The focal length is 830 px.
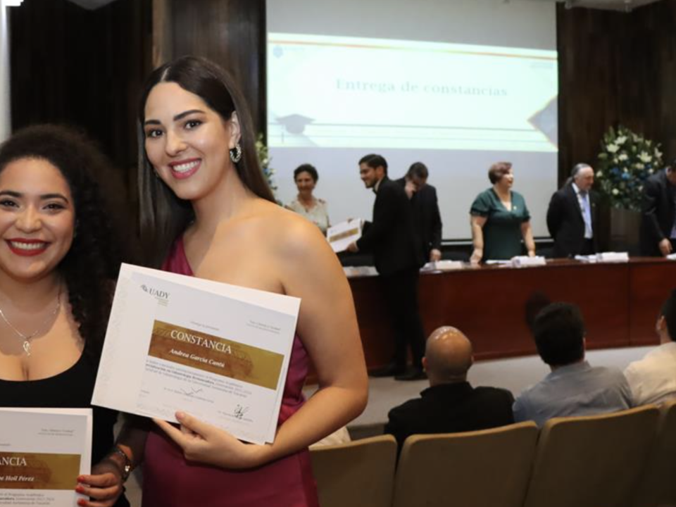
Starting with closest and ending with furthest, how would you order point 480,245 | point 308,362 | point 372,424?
point 308,362 → point 372,424 → point 480,245

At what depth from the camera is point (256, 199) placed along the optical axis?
1.58 metres

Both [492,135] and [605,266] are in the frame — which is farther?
[492,135]

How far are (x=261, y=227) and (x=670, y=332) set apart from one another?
236 cm

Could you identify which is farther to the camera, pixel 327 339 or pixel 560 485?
pixel 560 485

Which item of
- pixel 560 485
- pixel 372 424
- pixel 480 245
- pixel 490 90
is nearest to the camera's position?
pixel 560 485

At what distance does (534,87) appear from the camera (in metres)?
10.3

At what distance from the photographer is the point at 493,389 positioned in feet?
9.52

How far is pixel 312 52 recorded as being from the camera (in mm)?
9169

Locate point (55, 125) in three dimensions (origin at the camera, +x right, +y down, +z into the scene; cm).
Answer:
(-58, -26, 170)

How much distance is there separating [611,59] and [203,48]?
547 centimetres

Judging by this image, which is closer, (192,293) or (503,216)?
(192,293)

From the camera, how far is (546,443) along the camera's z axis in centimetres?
255

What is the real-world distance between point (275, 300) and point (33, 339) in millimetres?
488

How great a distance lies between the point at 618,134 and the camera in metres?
10.8

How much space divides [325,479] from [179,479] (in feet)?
2.96

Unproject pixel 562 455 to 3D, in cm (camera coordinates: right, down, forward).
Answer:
(70, 63, 260)

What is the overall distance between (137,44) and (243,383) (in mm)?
7757

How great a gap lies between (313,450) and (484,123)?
26.9 ft

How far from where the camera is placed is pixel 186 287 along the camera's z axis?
4.46ft

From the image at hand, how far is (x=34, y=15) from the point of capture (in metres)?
8.02

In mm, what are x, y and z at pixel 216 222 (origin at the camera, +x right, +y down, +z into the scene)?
(-229, -58, 1557)

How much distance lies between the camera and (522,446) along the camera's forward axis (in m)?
2.53
